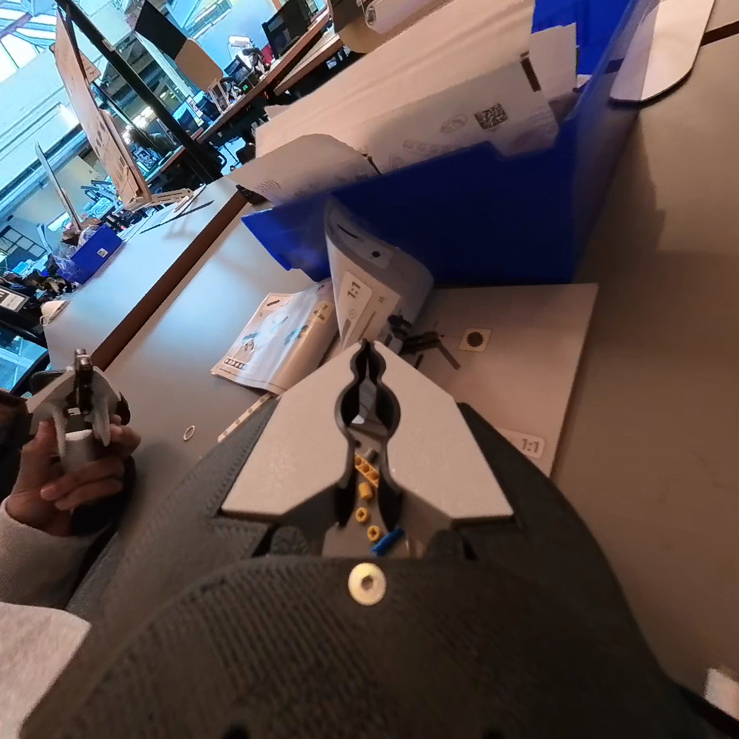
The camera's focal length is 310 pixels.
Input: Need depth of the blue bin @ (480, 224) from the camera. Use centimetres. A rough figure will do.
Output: 18 centimetres.
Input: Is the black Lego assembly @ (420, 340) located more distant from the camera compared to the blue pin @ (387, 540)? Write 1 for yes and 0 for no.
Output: 1
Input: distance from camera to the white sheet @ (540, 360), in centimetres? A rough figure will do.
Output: 18 centimetres.
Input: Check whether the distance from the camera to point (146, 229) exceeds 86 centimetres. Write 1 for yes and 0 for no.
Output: 1
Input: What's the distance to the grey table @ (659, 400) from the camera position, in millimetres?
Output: 142 millimetres.
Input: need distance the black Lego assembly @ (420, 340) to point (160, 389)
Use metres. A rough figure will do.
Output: 0.40 metres.
